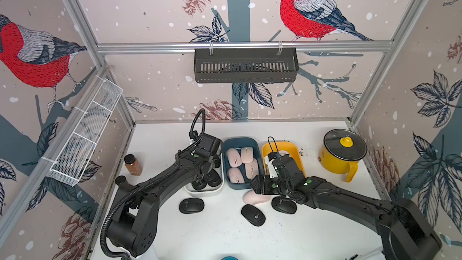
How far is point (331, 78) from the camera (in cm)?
109.0
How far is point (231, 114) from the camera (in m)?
1.252
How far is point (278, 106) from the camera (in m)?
1.222
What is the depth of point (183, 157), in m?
0.662
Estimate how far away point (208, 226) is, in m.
0.882
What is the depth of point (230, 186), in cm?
98.4
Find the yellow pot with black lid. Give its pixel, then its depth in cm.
(340, 153), 95.1 cm
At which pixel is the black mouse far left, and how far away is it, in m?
(187, 205), 0.904 m
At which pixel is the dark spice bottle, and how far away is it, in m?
(120, 180), 0.893 m
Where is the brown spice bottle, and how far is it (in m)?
(134, 166), 0.978 m
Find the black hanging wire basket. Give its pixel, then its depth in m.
(234, 65), 1.069 m
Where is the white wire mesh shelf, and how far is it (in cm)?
(69, 167), 73.3 cm
